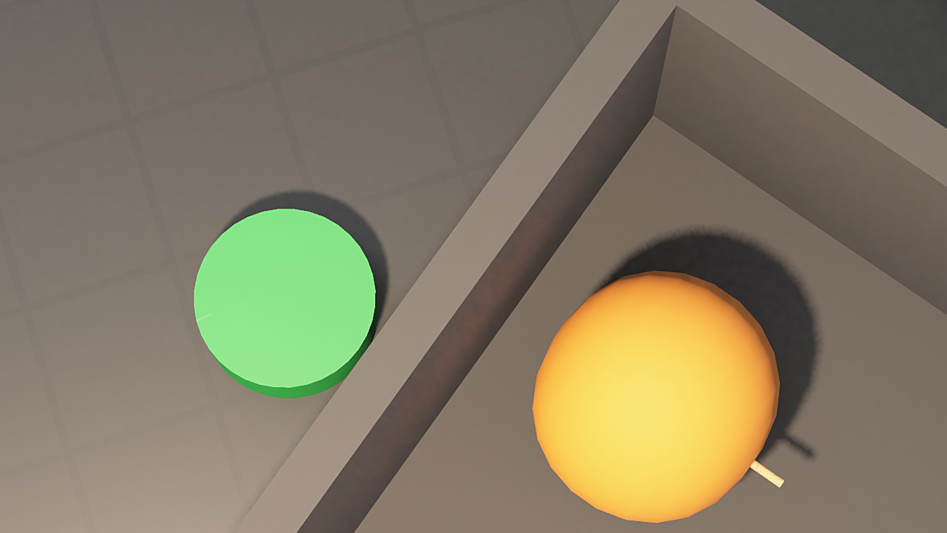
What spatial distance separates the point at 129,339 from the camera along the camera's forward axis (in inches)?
33.25

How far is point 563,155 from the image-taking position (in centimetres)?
73.1

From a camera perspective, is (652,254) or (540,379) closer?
(540,379)

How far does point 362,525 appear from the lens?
830 mm

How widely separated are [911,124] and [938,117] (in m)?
0.127

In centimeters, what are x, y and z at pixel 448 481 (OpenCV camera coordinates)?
(-0.7, 6.3, 83.2)

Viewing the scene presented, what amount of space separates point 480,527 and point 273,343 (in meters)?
0.082

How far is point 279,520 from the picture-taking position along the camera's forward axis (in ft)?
2.340

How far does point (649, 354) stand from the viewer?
76.8cm

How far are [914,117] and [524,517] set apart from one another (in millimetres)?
179

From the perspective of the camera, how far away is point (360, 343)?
0.822m

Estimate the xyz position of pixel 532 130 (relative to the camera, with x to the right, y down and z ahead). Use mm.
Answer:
(15, -35, 732)

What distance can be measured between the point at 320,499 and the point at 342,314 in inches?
4.65

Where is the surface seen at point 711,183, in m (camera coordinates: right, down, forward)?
(0.072, -0.025, 0.849)

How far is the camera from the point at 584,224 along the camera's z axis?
847 mm

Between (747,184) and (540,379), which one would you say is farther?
(747,184)

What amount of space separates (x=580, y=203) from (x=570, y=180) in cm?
5.7

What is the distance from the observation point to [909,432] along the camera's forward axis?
0.834 m

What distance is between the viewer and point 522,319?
0.842 metres

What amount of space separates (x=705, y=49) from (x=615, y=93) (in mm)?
34
